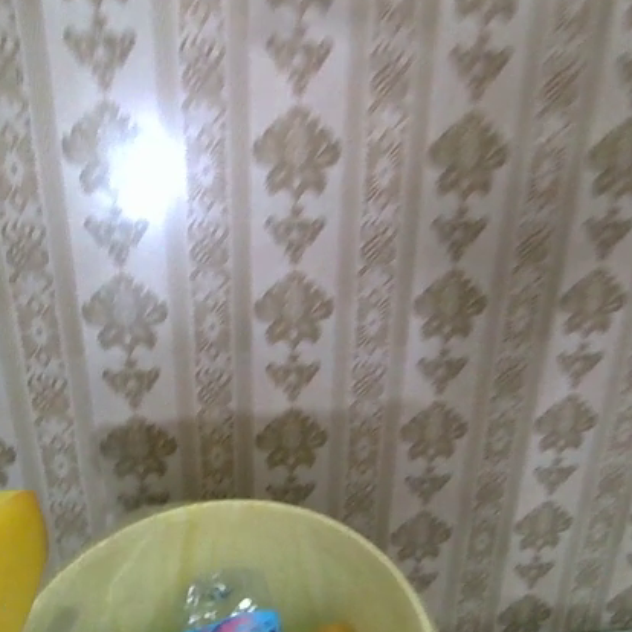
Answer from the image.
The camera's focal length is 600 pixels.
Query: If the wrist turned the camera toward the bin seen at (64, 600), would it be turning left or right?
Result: left
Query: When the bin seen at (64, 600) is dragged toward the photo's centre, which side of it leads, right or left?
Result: right
